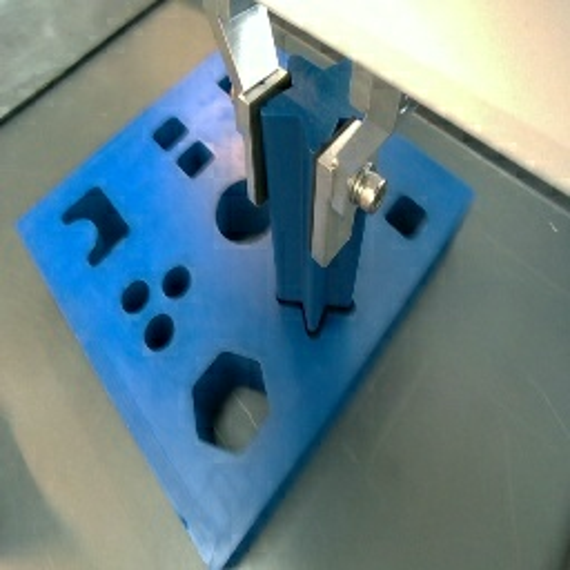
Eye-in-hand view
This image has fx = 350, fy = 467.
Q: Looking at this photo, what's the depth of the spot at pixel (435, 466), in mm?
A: 213 mm
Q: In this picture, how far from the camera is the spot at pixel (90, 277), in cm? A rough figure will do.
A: 22 cm
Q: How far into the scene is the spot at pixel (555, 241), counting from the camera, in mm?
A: 267 mm
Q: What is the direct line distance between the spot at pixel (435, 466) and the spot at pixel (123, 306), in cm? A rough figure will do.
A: 21 cm
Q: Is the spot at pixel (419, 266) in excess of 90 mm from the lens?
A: yes
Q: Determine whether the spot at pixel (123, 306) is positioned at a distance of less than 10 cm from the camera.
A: no
